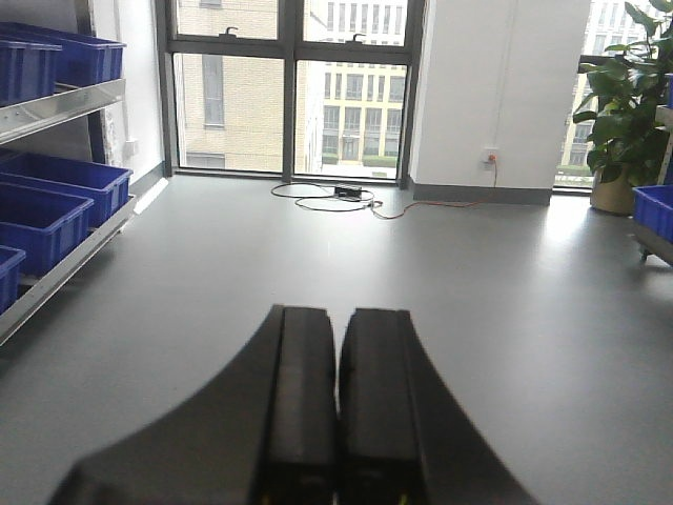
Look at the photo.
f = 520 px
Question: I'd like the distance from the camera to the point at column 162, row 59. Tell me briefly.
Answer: The point at column 162, row 59 lies at roughly 3279 mm from the camera.

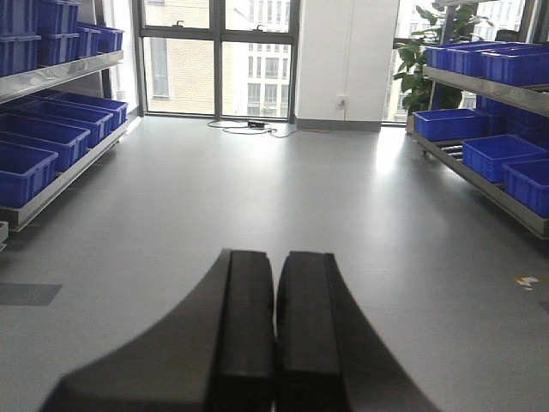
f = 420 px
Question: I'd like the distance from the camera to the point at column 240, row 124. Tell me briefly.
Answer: The point at column 240, row 124 lies at roughly 4355 mm from the camera.

